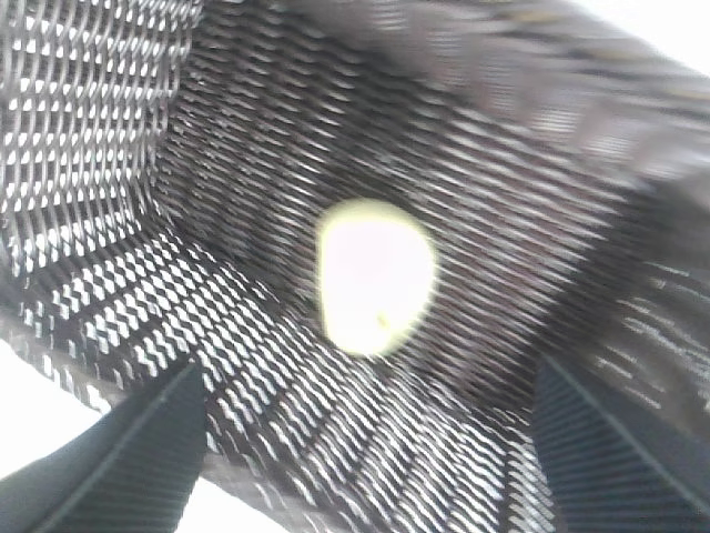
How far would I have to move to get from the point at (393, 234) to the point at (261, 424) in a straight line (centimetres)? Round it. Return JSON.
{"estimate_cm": 9}

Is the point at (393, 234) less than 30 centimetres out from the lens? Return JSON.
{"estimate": true}

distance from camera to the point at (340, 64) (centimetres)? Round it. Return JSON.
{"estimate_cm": 21}

